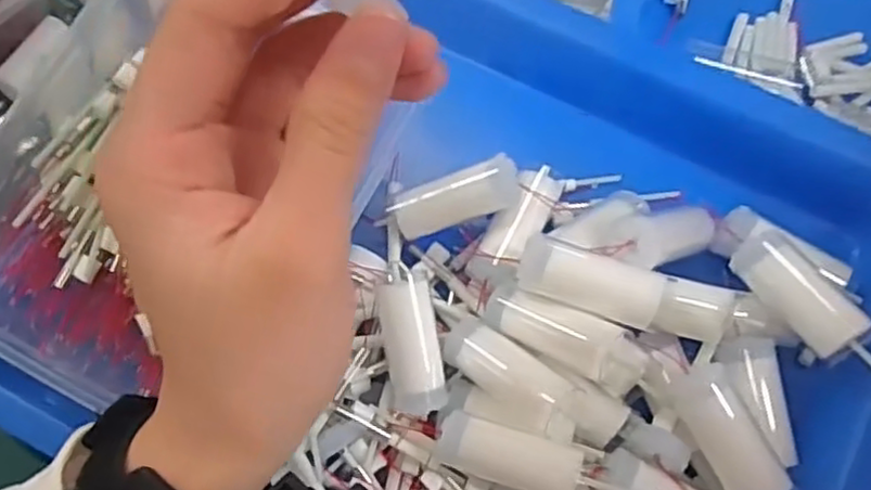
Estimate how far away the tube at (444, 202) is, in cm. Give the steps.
Edges: (395, 220), (517, 172)
True size ≈ 5.2 cm
Apparent size = √((517 - 395)² + (220 - 172)²) = 131 px
Focal length ≈ 730 px
Depth = focal length × true size / apparent size = 730 × 5.2 / 131 = 29.0 cm
